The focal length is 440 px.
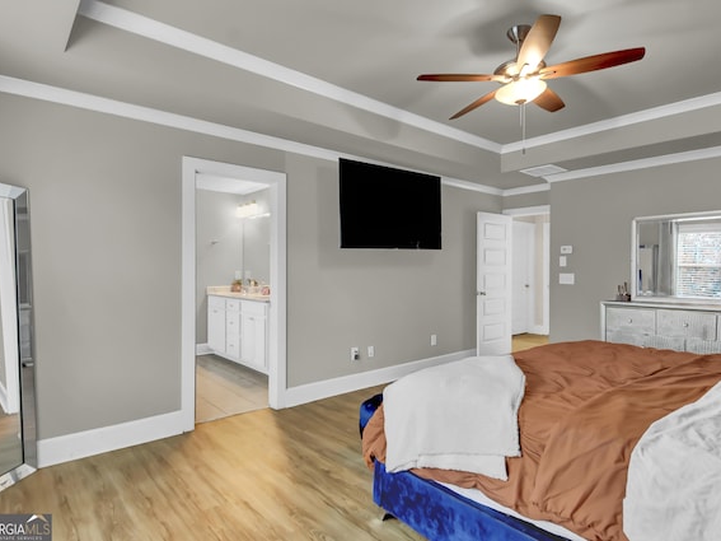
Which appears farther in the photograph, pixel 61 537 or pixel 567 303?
pixel 567 303

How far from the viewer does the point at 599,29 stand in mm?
2543

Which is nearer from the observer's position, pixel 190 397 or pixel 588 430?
pixel 588 430

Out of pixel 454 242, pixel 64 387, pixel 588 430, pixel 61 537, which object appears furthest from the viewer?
pixel 454 242

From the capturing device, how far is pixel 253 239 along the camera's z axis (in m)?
6.55

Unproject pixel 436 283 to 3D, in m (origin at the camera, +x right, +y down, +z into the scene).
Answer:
(0.93, 0.16, 5.30)

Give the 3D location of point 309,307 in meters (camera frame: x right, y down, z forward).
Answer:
(-0.48, 0.35, 4.14)

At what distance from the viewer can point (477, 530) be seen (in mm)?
1705

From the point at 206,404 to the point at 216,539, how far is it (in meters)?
2.07

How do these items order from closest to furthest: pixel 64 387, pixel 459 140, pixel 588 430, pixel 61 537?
1. pixel 588 430
2. pixel 61 537
3. pixel 64 387
4. pixel 459 140

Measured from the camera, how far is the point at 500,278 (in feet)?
19.5

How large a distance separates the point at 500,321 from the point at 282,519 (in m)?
4.44

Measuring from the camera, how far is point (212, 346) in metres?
6.07

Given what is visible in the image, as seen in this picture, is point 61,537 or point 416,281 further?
point 416,281

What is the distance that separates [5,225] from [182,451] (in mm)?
1781

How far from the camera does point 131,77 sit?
2638 mm

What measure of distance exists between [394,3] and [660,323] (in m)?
3.62

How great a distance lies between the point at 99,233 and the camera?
3068 millimetres

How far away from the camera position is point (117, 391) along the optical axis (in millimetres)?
3129

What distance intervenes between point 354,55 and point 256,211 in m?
3.75

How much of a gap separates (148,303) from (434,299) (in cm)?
318

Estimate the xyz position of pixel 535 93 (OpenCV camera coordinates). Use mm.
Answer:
(1035, -1041, 2535)

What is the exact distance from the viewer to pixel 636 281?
14.7 ft
